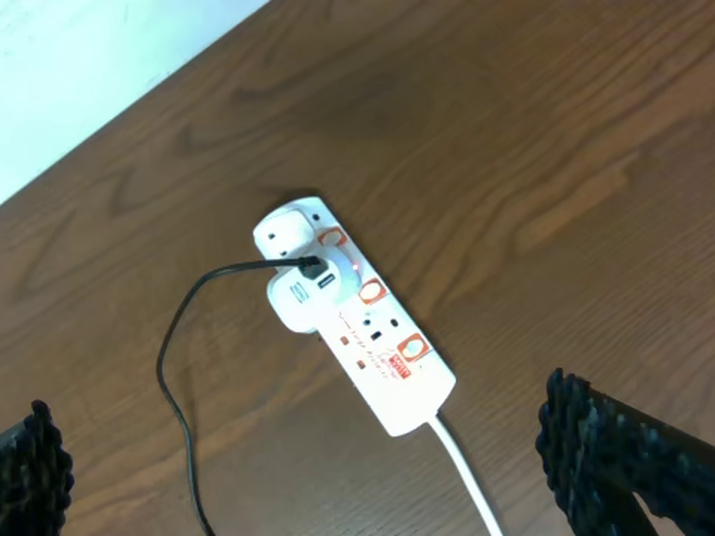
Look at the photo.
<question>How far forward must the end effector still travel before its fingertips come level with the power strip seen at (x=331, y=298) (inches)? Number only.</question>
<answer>9.8</answer>
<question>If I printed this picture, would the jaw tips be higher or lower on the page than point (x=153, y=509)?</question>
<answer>higher</answer>
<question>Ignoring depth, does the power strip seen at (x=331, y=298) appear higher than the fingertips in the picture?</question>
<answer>yes</answer>
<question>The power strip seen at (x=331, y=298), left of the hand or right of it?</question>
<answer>right</answer>
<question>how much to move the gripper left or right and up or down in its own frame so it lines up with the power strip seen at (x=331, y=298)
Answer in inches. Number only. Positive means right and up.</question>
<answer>[1.3, -4.0]</answer>
